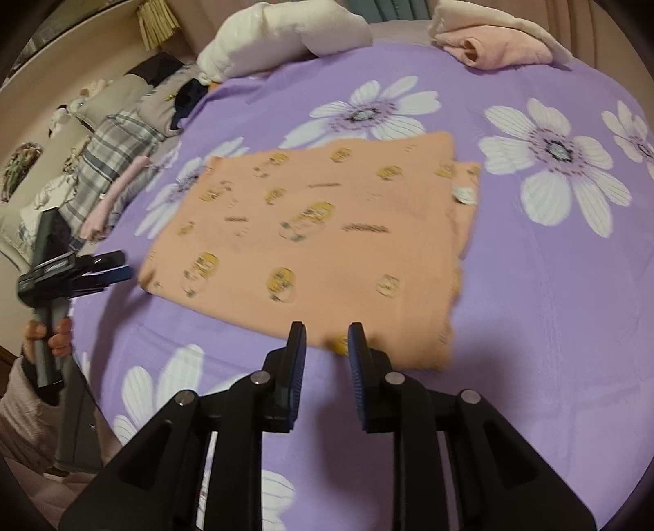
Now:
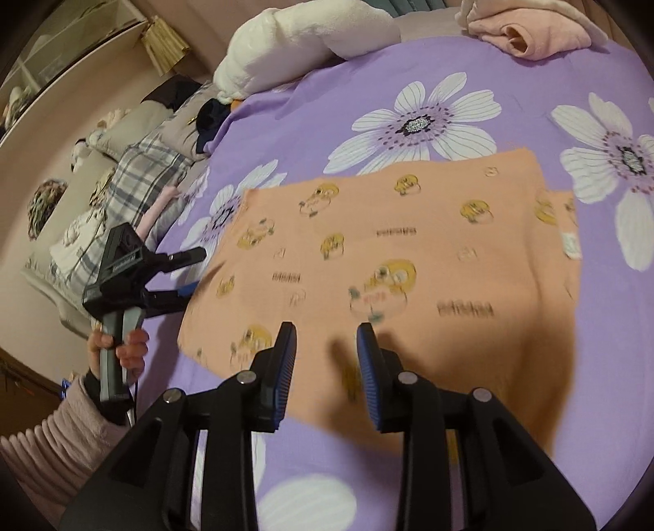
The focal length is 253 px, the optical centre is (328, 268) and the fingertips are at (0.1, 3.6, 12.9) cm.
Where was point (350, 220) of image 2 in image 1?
[292, 179]
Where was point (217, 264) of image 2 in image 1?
[180, 214]
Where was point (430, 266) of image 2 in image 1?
[345, 206]
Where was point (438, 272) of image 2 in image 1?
[351, 209]
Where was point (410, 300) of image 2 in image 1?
[327, 226]
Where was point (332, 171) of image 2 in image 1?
[286, 146]
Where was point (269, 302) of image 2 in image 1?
[219, 236]
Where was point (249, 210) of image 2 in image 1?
[213, 174]
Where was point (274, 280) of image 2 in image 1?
[225, 222]
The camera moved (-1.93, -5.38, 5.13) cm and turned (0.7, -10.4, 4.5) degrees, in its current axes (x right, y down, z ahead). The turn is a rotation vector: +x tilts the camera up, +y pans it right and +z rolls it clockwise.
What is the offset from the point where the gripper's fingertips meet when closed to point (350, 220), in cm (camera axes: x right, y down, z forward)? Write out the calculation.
In image 1: (292, 179)
Lens distortion: too large to triangulate
Estimated depth ≈ 23.1 cm
Right of the camera = (x − centre x) × depth / focal length = (350 − 328) × 23.1 / 253 = 2.0 cm
Down from the camera = (y − centre y) × depth / focal length = (220 − 268) × 23.1 / 253 = -4.4 cm
From the fingertips = (right, down, depth) − fingertips = (2.0, -4.4, 23.1) − (0.1, 3.6, 12.9) = (1.9, -8.0, 10.2) cm
Between the fingers? no
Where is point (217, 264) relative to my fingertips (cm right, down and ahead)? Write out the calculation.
In image 1: (180, 214)
Lens distortion: too large to triangulate
Estimated depth ≈ 29.9 cm
Right of the camera ≈ -14.1 cm
Down from the camera ≈ -0.4 cm
From the fingertips = (right, down, depth) − fingertips = (-14.1, -0.4, 29.9) − (0.1, 3.6, 12.9) = (-14.2, -4.0, 17.0) cm
Between the fingers? no
